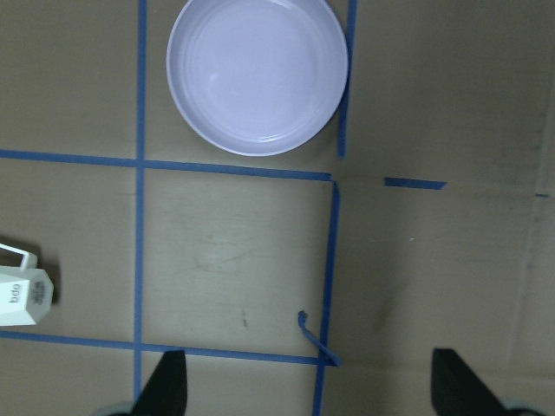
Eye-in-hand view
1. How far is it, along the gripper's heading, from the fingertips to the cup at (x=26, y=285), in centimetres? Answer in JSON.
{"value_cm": 29.5}
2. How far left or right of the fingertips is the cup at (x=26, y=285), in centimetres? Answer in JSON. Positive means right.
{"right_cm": -30.4}
